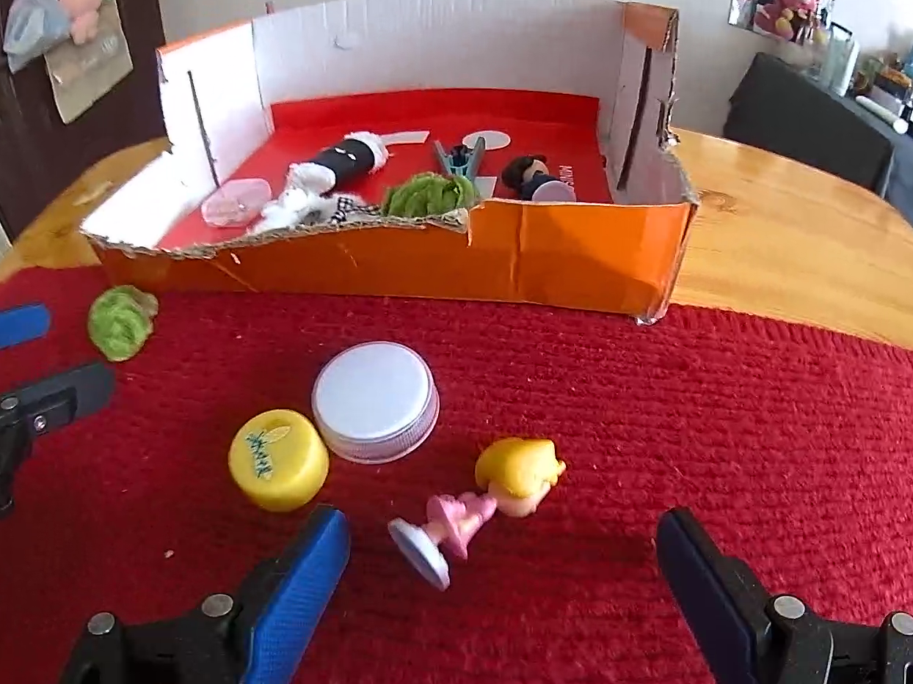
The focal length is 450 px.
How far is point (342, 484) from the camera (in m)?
0.126
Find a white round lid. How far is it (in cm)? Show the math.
Position in the image: (370, 391)
Endpoints: (314, 412), (428, 371)
Span in pixels = √((428 - 314)² + (412 - 371)²) = 121 px
True span ≈ 3.7 cm
Distance from the camera = focal length × true span / span in pixels = 450 × 3.7 / 121 = 13.8 cm
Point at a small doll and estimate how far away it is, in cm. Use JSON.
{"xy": [517, 473], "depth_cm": 11.2}
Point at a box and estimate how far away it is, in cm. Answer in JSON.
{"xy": [578, 70], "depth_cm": 25.3}
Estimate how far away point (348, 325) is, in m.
0.165
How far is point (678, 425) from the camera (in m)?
0.142
